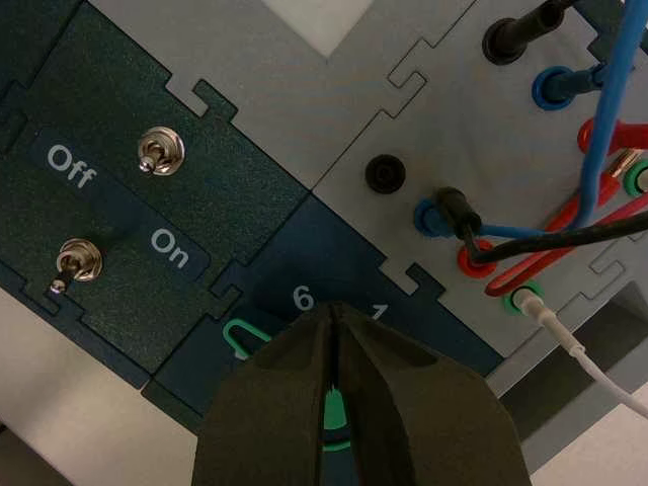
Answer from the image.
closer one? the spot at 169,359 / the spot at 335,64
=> spot at 335,64
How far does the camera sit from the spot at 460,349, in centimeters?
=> 16.9
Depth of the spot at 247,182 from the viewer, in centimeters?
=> 15.4
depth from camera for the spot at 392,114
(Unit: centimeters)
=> 14.8
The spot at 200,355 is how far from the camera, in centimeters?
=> 17.1
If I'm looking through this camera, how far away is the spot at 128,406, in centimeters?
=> 27.5
